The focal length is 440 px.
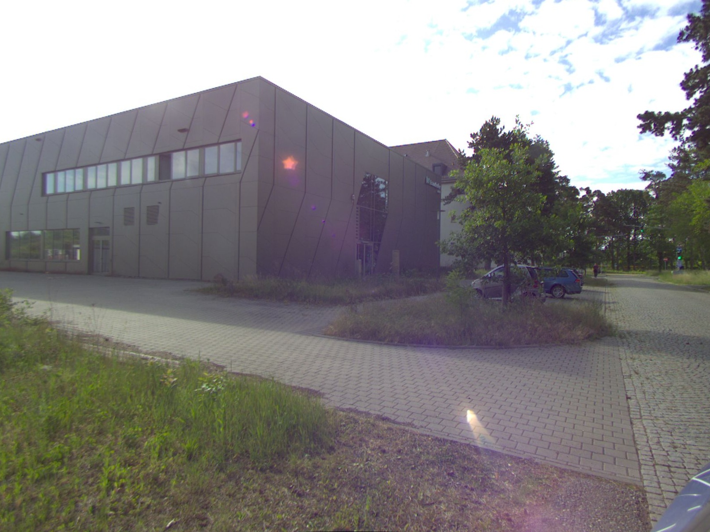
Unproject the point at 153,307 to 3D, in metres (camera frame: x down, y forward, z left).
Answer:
(1.13, 12.61, 5.79)

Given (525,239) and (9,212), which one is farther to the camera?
(9,212)

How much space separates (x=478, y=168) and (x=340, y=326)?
7488 millimetres

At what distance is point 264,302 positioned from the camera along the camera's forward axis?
14375 millimetres

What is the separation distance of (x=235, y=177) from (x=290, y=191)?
3.00m

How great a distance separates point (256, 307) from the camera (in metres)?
12.8

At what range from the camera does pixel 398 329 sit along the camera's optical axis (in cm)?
840

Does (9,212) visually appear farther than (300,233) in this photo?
Yes

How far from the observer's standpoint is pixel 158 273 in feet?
83.0

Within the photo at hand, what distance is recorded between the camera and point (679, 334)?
10.2 m

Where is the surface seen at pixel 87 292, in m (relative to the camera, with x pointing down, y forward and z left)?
(0.96, 16.40, 10.00)

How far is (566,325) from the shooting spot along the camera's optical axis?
920 centimetres

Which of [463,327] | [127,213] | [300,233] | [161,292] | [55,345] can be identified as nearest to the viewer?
[55,345]

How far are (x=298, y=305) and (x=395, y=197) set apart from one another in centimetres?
2331

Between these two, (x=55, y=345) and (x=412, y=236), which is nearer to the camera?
(x=55, y=345)

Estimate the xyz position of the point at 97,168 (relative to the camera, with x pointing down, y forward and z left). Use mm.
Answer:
(-6496, 30268, 17803)

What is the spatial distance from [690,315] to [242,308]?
14.0 meters

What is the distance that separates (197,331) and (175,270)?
17.2m

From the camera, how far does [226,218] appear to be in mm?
22578

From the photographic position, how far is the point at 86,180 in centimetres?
2954

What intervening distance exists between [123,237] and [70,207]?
6270 millimetres

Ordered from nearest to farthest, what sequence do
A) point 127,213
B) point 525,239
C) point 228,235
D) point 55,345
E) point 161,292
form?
1. point 55,345
2. point 525,239
3. point 161,292
4. point 228,235
5. point 127,213

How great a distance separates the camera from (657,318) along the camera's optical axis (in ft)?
43.9
